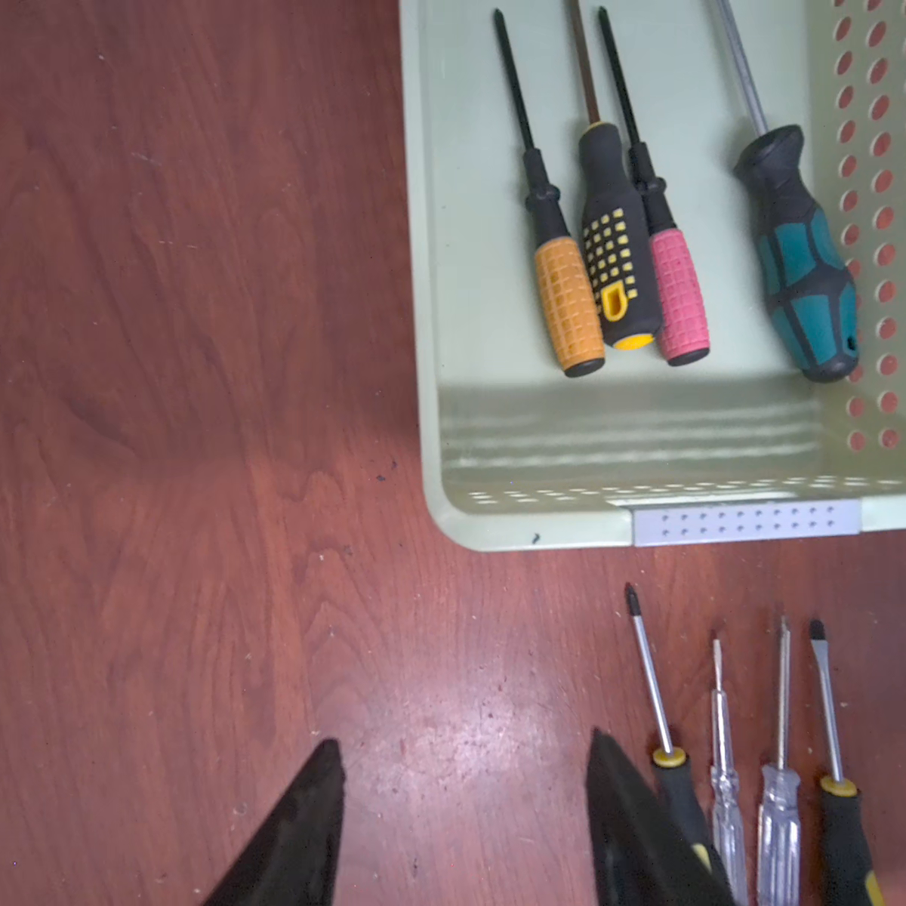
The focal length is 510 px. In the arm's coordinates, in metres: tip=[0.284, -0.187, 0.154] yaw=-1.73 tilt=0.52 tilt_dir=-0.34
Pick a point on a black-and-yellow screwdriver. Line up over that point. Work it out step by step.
Black-and-yellow screwdriver: pixel (614, 215)
Where the gripper would land: (434, 596)
Offset right in the image ≈ 0.078 m
Offset up in the image ≈ 0.157 m
Image right, in the arm's axes = (cos(yaw), sin(yaw)) = (cos(-1.73), sin(-1.73)) = (-0.159, -0.987)
Image up, in the arm's axes = (-sin(yaw), cos(yaw)) = (0.987, -0.159)
Move = offset right * image right + offset up * image up = 0.078 * (-0.159, -0.987) + 0.157 * (0.987, -0.159) = (0.143, -0.102) m
Target = tip + move = (0.284, -0.187) + (0.143, -0.102) = (0.427, -0.289) m
Length of the move = sqrt(0.143^2 + (-0.102)^2) = 0.176 m
Lined up to begin with (within 0.02 m)? 0.176 >= 0.02, so no
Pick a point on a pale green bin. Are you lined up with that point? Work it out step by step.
Pale green bin: pixel (710, 451)
Where the gripper would land: (434, 596)
Offset right in the image ≈ 0.136 m
Offset up in the image ≈ 0.063 m
Image right, in the arm's axes = (cos(yaw), sin(yaw)) = (cos(-1.73), sin(-1.73)) = (-0.159, -0.987)
Image up, in the arm's axes = (-sin(yaw), cos(yaw)) = (0.987, -0.159)
Move = offset right * image right + offset up * image up = 0.136 * (-0.159, -0.987) + 0.063 * (0.987, -0.159) = (0.041, -0.144) m
Target = tip + move = (0.284, -0.187) + (0.041, -0.144) = (0.325, -0.331) m
Length of the move = sqrt(0.041^2 + (-0.144)^2) = 0.150 m
Lined up (within 0.02 m)? 0.150 >= 0.02, so no
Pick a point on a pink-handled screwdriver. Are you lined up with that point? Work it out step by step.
Pink-handled screwdriver: pixel (685, 315)
Where the gripper would land: (434, 596)
Offset right in the image ≈ 0.112 m
Offset up in the image ≈ 0.118 m
Image right, in the arm's axes = (cos(yaw), sin(yaw)) = (cos(-1.73), sin(-1.73)) = (-0.159, -0.987)
Image up, in the arm's axes = (-sin(yaw), cos(yaw)) = (0.987, -0.159)
Move = offset right * image right + offset up * image up = 0.112 * (-0.159, -0.987) + 0.118 * (0.987, -0.159) = (0.099, -0.129) m
Target = tip + move = (0.284, -0.187) + (0.099, -0.129) = (0.383, -0.316) m
Length of the move = sqrt(0.099^2 + (-0.129)^2) = 0.163 m
Lined up (within 0.02 m)? 0.163 >= 0.02, so no
